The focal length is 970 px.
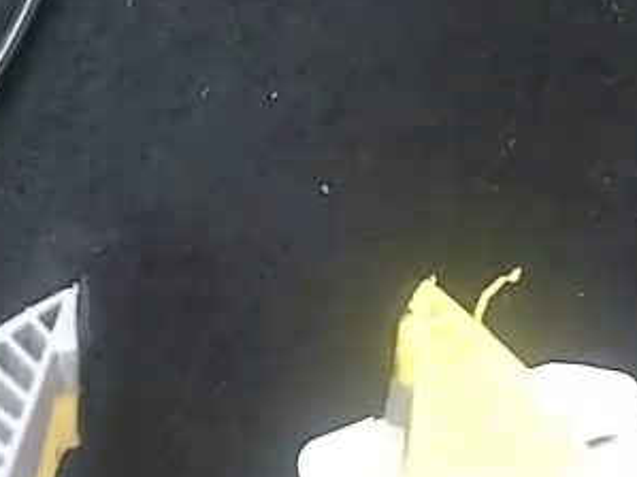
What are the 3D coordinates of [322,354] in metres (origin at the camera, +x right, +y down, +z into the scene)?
(0.001, 0.018, 0.156)

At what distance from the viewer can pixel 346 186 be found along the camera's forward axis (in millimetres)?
159

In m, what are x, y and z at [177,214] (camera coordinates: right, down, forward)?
(-0.022, -0.004, 0.150)

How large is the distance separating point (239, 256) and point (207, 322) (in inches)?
0.45

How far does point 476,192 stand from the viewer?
0.546ft

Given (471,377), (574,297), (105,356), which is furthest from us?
(574,297)

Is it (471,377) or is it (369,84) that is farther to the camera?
(369,84)

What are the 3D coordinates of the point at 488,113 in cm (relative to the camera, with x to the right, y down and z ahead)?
(2.8, -2.1, 16.8)

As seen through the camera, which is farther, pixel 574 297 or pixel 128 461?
pixel 574 297

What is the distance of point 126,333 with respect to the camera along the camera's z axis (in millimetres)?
147

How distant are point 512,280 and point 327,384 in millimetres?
36

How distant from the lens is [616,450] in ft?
0.495

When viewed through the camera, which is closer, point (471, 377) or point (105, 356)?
point (471, 377)

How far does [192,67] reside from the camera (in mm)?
152

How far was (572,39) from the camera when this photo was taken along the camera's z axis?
174 millimetres

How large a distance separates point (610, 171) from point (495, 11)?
0.034m

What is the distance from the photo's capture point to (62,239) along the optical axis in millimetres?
144

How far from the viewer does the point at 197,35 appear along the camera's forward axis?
0.500ft

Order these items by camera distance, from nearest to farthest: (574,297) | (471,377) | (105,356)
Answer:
(471,377) < (105,356) < (574,297)

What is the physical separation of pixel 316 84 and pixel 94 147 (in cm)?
3.8

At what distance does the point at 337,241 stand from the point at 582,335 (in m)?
0.045

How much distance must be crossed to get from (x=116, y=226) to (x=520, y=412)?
0.068 m

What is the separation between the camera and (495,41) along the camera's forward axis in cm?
16.9
